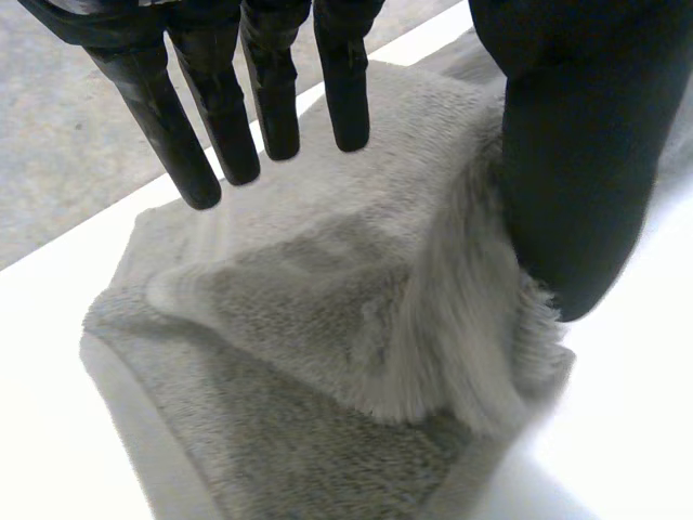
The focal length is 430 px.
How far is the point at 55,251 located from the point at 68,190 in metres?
0.083

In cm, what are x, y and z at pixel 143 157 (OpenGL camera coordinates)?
(-27.8, 14.4, -57.5)

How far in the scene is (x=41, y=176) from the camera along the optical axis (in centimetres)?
52.4

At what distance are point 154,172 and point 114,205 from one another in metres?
0.069

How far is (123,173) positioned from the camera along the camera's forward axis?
0.569 meters

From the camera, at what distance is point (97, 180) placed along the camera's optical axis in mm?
556

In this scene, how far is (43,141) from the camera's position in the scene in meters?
0.515

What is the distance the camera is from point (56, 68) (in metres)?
0.501

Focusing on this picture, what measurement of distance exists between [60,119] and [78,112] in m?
0.023

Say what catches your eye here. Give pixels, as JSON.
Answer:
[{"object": "bunched towel", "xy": [326, 314]}]

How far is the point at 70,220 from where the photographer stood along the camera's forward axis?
1.812ft

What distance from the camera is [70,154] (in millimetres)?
533

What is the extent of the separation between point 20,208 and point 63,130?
111 mm

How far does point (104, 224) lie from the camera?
534mm

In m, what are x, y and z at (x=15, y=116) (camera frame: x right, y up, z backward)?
(-0.390, 0.173, -0.495)
